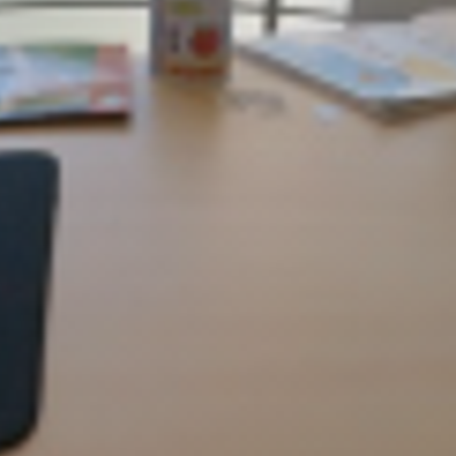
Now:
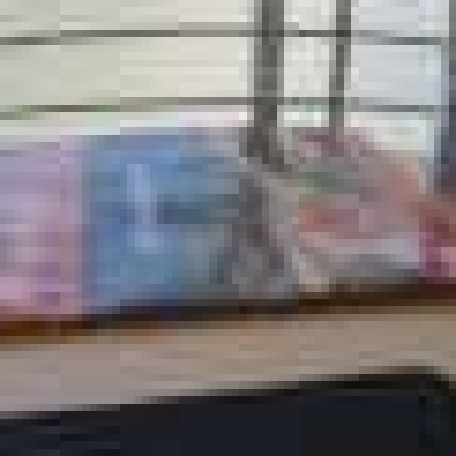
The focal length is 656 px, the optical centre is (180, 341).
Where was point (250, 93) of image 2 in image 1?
hidden
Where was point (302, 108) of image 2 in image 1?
hidden
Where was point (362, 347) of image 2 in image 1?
[11, 145]
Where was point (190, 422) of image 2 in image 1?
out of view
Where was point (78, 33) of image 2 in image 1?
[34, 3]
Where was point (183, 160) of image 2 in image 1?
out of view
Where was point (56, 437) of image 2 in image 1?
out of view
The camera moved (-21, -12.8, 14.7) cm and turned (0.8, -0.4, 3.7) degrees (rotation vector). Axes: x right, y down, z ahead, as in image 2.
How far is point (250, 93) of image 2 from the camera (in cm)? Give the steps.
In image 1: hidden, so can't triangulate
Depth: about 173.5 cm
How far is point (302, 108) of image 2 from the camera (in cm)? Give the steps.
In image 1: hidden, so can't triangulate
Depth: about 175.3 cm
